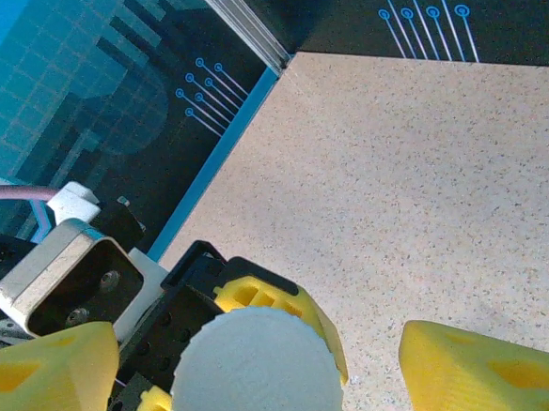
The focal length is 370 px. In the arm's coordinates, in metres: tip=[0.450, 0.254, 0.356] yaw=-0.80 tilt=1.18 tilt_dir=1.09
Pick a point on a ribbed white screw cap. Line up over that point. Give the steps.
Ribbed white screw cap: pixel (258, 370)
Going straight down, the gripper lands at: (257, 340)
Gap right in the image ≈ 0.002 m
Gap up in the image ≈ -0.007 m
Image right, in the arm's axes = (cos(yaw), sin(yaw)) = (cos(-0.80), sin(-0.80)) = (0.697, -0.717)
Image up, in the arm's axes = (-sin(yaw), cos(yaw)) = (0.717, 0.697)
Move = gap right × image right + gap up × image up = 0.002 × (0.697, -0.717) + (-0.007) × (0.717, 0.697) = (-0.004, -0.006) m
Goal = tip + move = (0.450, 0.254) + (-0.004, -0.006) = (0.446, 0.248) m
Distance to move = √((-0.004)² + (-0.006)²) = 0.007 m
Lined up before the move (within 0.02 m)? 0.007 < 0.02, so yes
